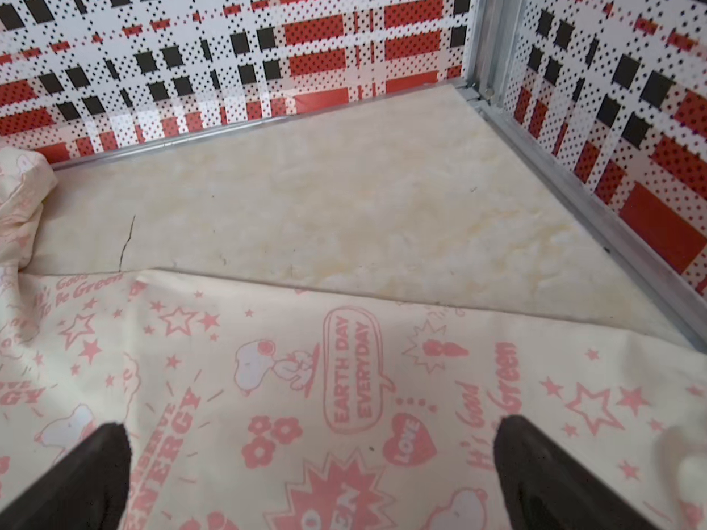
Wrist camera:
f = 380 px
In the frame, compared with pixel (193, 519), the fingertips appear higher.
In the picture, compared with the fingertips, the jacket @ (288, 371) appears higher.
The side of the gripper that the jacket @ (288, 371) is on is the left.
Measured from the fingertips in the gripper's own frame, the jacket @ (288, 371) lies 0.013 m to the left, 0.088 m down and 0.114 m forward.
